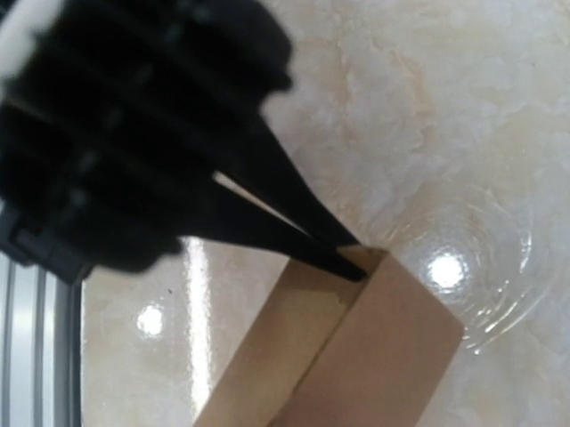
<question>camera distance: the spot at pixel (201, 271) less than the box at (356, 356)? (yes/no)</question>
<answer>no</answer>
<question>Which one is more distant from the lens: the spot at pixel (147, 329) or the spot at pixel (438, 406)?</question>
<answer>spot at pixel (147, 329)</answer>
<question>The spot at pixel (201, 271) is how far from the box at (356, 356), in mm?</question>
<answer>158</answer>
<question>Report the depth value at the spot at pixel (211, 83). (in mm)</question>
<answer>43</answer>
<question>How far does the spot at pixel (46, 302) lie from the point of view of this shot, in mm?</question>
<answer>293</answer>
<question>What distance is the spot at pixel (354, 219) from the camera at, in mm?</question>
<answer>268</answer>
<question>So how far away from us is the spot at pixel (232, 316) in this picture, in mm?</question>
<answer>265</answer>
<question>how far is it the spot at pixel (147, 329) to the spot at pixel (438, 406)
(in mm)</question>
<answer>178</answer>
